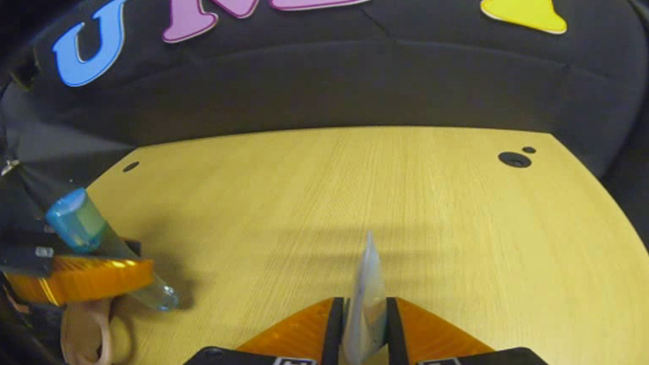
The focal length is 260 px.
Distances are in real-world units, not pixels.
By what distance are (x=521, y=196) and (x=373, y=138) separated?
0.868 ft

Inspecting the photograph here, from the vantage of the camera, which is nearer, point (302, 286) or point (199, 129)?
point (302, 286)

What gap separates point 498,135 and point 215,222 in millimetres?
510

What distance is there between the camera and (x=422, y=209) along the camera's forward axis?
269mm

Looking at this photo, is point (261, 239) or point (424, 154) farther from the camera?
point (424, 154)

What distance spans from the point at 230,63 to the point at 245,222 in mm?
372

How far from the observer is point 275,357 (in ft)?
0.219

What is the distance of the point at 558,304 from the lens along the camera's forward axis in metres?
0.127

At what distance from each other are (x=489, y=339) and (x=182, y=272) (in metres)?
0.327

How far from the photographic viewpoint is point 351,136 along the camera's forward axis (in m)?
0.453

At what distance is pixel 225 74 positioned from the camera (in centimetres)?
45.6

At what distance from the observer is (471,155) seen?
13.80 inches

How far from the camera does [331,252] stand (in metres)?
0.242

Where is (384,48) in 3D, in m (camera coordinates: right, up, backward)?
(0.089, 0.268, -0.370)

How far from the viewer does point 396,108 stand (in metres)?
0.469

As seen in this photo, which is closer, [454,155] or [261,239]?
[261,239]

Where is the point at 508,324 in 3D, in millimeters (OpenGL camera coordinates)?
(149, -128, -135)
